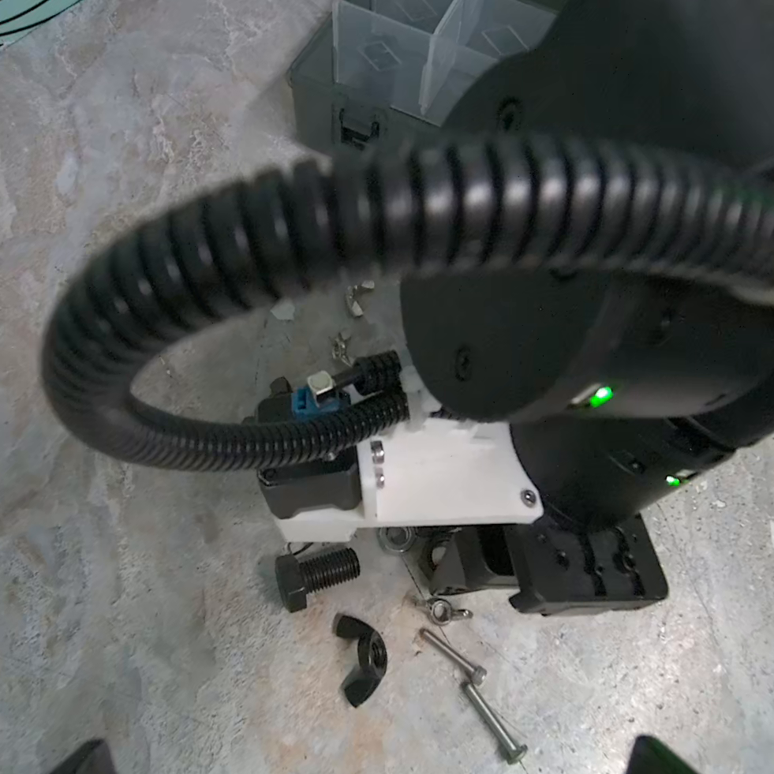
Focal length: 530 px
If the image is given a quarter turn clockwise, would the thin screw at (x=511, y=747) end up below or above the black bolt at (x=306, y=576)?
below
I want to add a text label beside the thin screw at (x=511, y=747) on its side away from the gripper. Should it go to the left or right of the thin screw at (x=511, y=747)?
right
